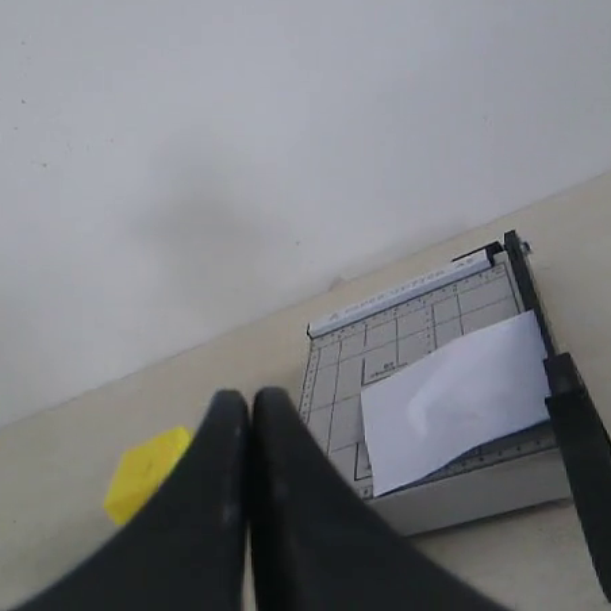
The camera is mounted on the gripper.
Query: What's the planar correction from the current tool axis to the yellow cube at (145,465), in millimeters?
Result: left by 79 mm / down by 258 mm
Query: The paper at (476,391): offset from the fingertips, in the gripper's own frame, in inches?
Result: right by 5.4 in / down by 5.7 in / forward by 9.7 in
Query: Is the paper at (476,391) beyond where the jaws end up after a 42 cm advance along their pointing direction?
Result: no
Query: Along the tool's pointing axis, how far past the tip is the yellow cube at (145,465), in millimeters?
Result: ~326 mm
